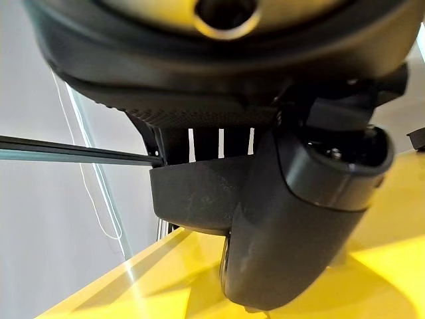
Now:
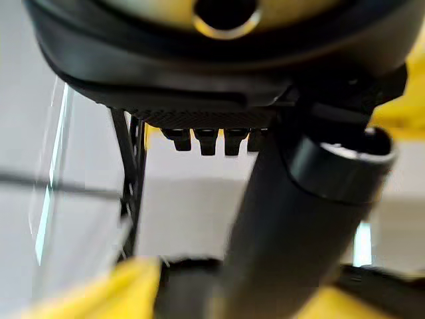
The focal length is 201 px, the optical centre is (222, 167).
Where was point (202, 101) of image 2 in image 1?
on the gripper
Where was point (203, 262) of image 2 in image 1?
moved
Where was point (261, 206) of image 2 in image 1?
on the gripper
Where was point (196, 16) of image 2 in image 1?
on the gripper
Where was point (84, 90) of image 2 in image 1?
on the gripper
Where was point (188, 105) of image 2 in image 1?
on the gripper
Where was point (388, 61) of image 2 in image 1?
on the gripper
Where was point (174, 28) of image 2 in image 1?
on the gripper
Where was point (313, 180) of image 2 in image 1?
on the gripper
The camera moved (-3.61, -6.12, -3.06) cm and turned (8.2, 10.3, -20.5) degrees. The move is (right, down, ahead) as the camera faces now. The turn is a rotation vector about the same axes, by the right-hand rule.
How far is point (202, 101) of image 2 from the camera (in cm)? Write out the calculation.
Same point in image 1: it moves with the camera, so can't triangulate
Depth by eye ≈ 6.1 cm
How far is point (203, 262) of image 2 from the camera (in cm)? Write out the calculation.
Same point in image 1: it moved, so can't triangulate
Depth by eye ≈ 8.8 cm
